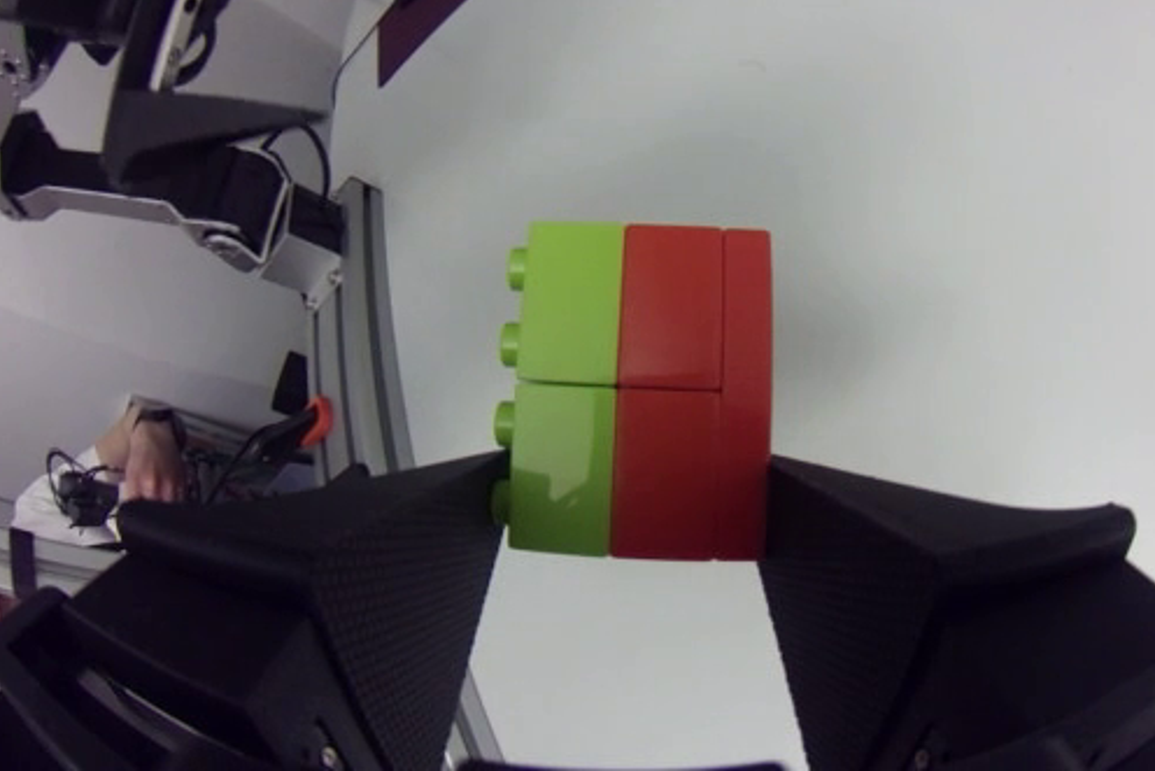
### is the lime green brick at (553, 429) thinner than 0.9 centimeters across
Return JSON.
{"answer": false}

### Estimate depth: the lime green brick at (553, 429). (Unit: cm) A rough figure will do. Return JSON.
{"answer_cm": 11}

